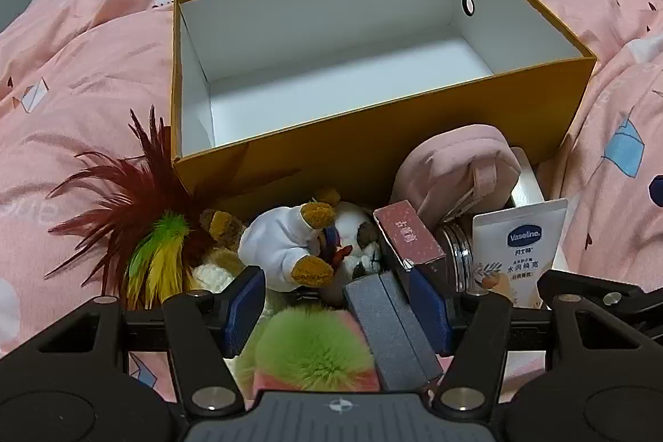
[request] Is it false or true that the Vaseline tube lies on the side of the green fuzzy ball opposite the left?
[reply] true
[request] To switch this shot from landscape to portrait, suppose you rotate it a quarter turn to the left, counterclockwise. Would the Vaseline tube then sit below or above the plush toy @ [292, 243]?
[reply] above
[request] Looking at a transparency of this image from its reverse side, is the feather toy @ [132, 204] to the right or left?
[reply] right
